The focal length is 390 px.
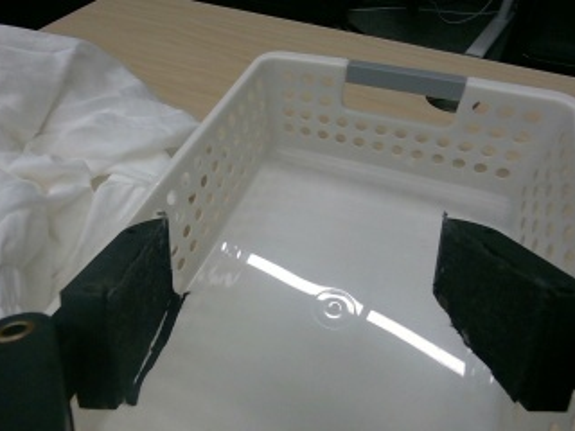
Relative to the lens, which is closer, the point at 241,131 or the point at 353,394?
the point at 353,394

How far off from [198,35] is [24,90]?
29.8cm

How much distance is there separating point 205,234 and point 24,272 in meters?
0.108

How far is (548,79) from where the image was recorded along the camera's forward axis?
15.56 inches

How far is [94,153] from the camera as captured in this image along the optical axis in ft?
0.846

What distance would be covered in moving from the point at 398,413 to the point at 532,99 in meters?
0.202

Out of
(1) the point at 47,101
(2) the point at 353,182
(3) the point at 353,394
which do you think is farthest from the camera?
(2) the point at 353,182

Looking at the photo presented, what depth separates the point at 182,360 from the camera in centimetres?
22.6

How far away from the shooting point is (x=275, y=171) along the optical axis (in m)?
0.323

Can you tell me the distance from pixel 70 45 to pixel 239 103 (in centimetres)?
13.1

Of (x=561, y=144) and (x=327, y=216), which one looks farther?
(x=327, y=216)

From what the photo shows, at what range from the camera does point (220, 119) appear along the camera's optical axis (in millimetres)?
251

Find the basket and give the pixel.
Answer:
(518,88)

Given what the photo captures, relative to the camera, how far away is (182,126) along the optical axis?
28.3cm

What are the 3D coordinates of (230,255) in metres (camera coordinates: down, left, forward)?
(0.028, 0.040, 0.272)

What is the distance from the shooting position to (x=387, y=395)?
21.1 centimetres

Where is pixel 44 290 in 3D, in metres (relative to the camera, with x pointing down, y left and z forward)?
(0.040, 0.129, 0.200)

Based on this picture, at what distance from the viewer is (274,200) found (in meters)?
0.303
